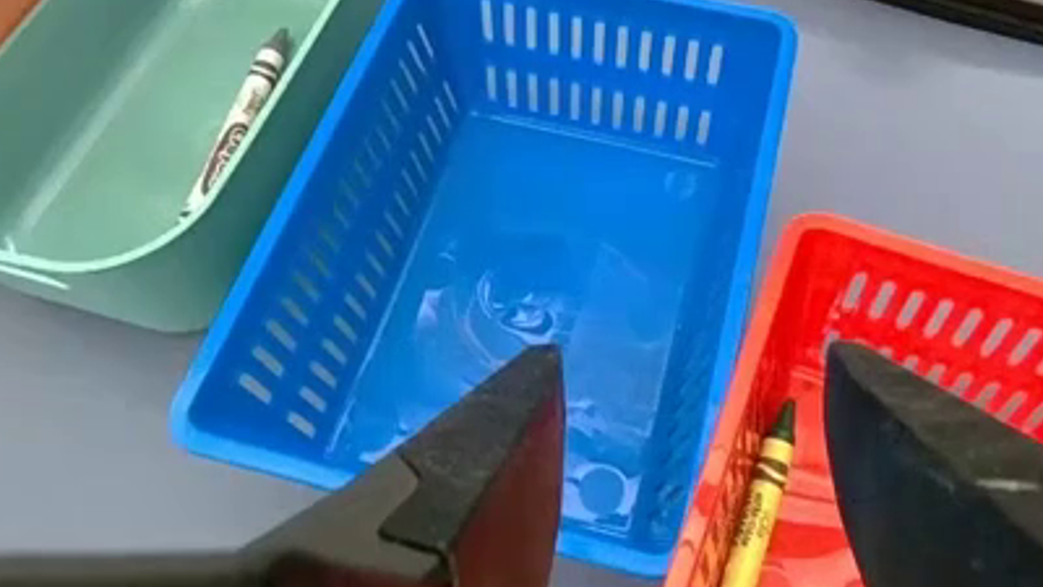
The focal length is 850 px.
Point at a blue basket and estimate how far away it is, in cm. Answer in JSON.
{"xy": [530, 189], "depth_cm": 26.9}
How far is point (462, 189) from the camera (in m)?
0.27
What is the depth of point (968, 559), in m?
0.07
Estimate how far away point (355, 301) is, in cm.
23.3
